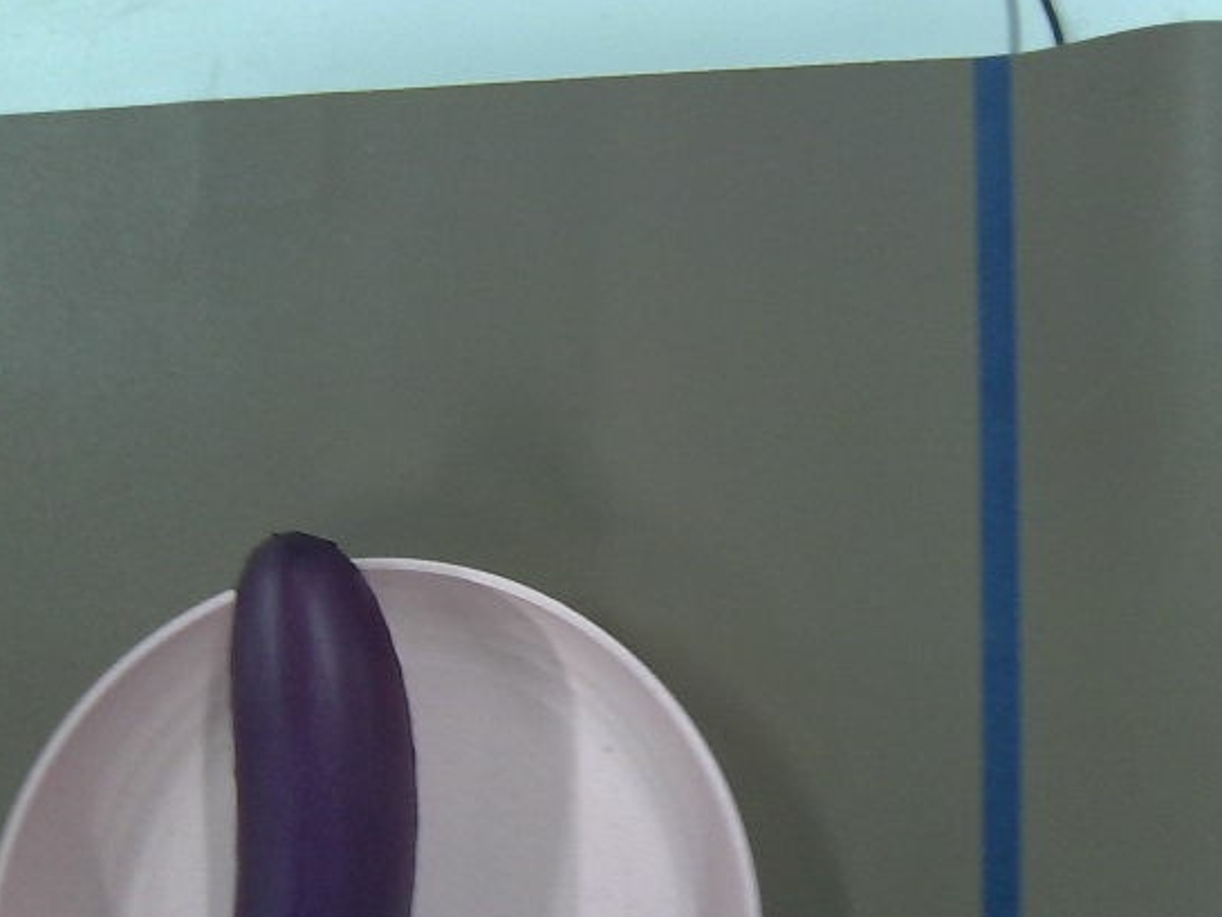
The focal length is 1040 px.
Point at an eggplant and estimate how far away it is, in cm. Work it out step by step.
Position in the image: (323, 758)
Edge pixels: (237, 802), (416, 811)
Span in the image = sqrt((416 - 237)**2 + (811 - 802)**2) = 179 px
Real span ~ 3.7 cm
Depth = focal length * real span / span in the image = 1040 * 3.7 / 179 = 21.5 cm
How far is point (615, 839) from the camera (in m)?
0.276
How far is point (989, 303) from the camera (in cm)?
28.0
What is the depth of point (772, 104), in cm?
28.9
